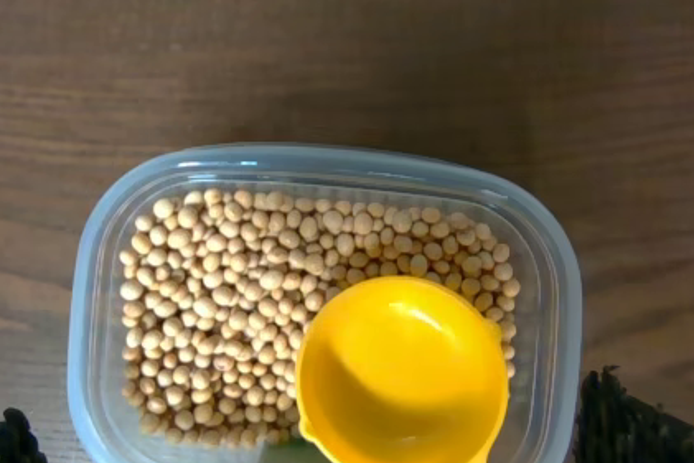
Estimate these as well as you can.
Which way is the yellow scoop at (401,364) from the gripper, left or right? Reply in plain English. -> The yellow scoop at (401,364)? right.
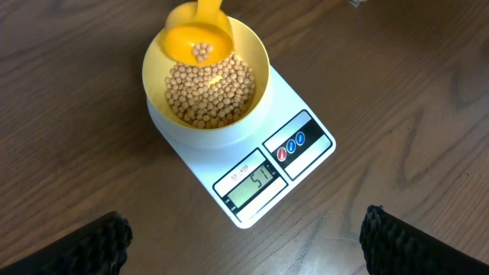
Which way is the bowl at (197,137) from the gripper, left or right? Reply in plain English. -> The bowl at (197,137)? left.
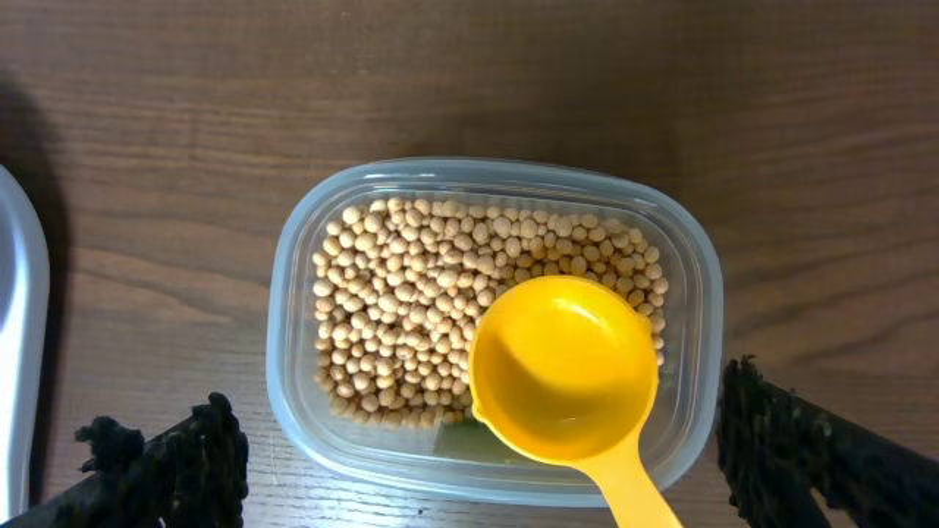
Which way is the yellow scoop at (562,354) from the gripper, left or right? Reply in plain English. -> The yellow scoop at (562,354)? right.
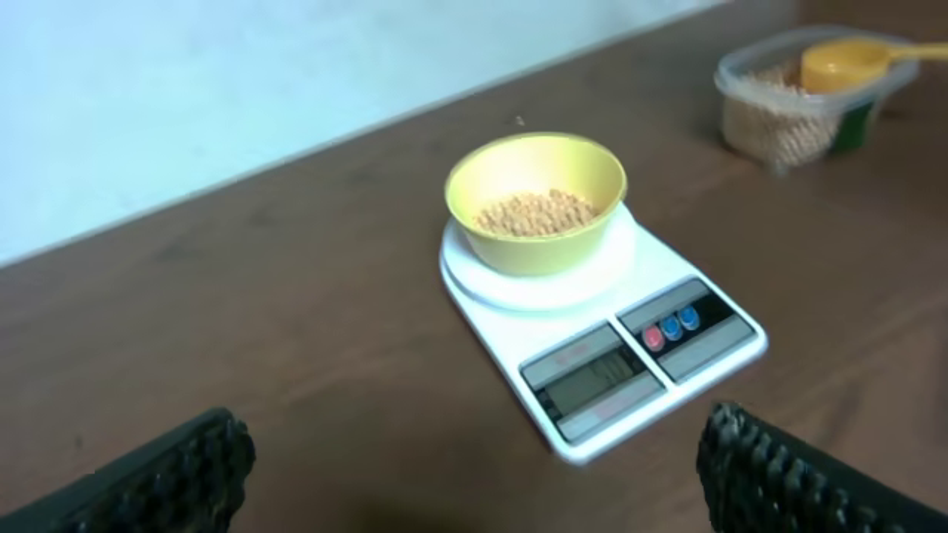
Which way is the pale yellow bowl at (531,162) from the gripper, left or right? Reply in plain English. -> The pale yellow bowl at (531,162)? right.
